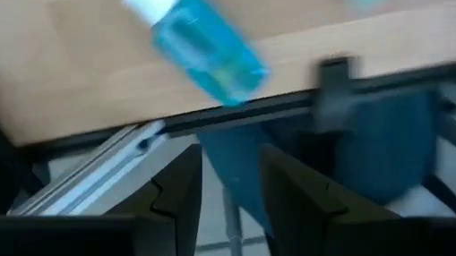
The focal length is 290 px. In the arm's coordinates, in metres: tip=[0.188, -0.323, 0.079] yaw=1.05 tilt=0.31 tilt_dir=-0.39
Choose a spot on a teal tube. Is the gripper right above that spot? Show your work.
Teal tube: pixel (200, 41)
Spot straight below the gripper: (214, 62)
Offset right in the image ≈ -0.008 m
Offset up in the image ≈ 0.013 m
Image right, in the arm's axes = (cos(yaw), sin(yaw)) = (cos(1.05), sin(1.05)) = (0.498, 0.867)
Image up, in the arm's axes = (-sin(yaw), cos(yaw)) = (-0.867, 0.498)
Move = offset right × image right + offset up × image up = -0.008 × (0.498, 0.867) + 0.013 × (-0.867, 0.498) = (-0.015, 0.000) m
Target = tip + move = (0.188, -0.323) + (-0.015, 0.000) = (0.173, -0.323) m
Distance to move = √((-0.015)² + 0.000²) = 0.015 m
Lined up (within 0.02 m)? 0.015 < 0.02, so yes
